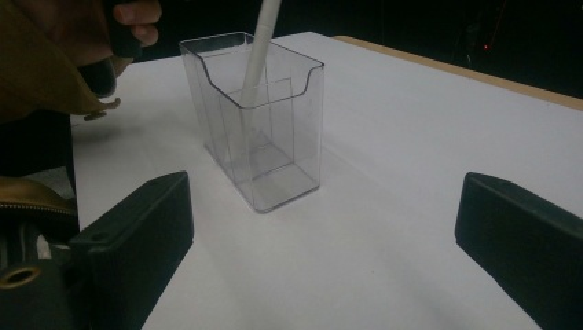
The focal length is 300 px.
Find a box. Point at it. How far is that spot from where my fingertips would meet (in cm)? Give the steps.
Where the fingertips would meet: at (314, 182), depth ≈ 11.2 cm
Box: at (266, 117), depth ≈ 18.1 cm
Ahead = object depth - fingertip depth = 18.1 - 11.2 = 6.9 cm
Right of the fingertips ≈ -2.4 cm
Down from the fingertips ≈ -3.5 cm
Total distance = √(ahead² + right² + down²) = √(6.9² + (-2.4)² + (-3.5)²) = 8.1 cm
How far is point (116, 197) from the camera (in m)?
0.246
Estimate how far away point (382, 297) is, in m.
0.169
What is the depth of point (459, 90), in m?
0.409
